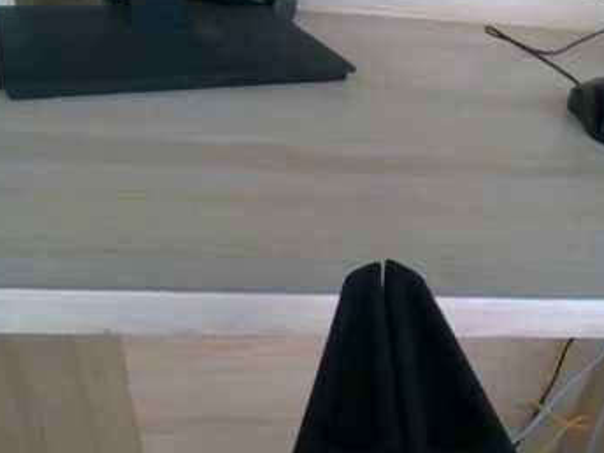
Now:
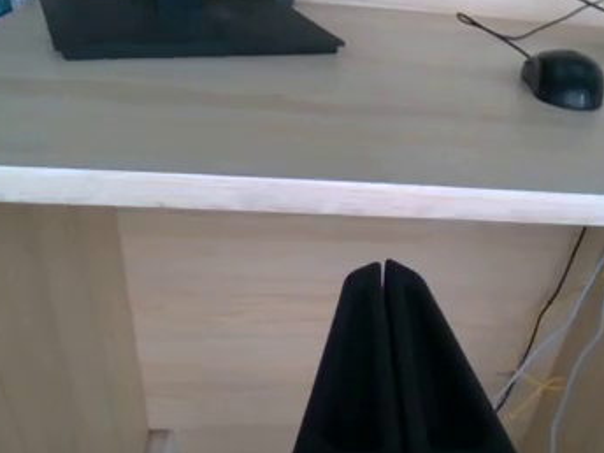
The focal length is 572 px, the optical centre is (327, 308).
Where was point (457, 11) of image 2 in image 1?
[484, 22]
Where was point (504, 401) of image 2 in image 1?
[525, 437]
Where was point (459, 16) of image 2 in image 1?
[486, 29]
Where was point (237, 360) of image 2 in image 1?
[240, 396]
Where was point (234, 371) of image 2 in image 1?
[236, 407]
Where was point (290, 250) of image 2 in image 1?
hidden
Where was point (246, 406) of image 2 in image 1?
[250, 442]
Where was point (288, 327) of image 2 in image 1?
[295, 361]
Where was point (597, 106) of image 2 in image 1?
out of view
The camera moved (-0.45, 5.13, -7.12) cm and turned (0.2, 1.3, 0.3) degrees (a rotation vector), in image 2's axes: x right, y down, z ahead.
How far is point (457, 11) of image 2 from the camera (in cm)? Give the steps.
Same point in image 1: (484, 22)
Lens distortion: too large to triangulate
Depth: about 66.1 cm
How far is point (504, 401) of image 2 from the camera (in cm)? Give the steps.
Same point in image 1: (525, 437)
Lens distortion: small
Corrected for the turn = (525, 437) rotated by (-0.2, -1.3, -0.3) degrees = (511, 437)
Shift in y = 437 - 401 = 36 px
Pixels from centre = 437 - 308 = 129 px
Depth = (focal length * move down - pixels from centre * move ahead) / shift = (572 * 5.13 - 129 * (-7.12)) / 36 = (2934.36 - (-918.48)) / 36 = 3852.84 / 36 = 107.0 cm
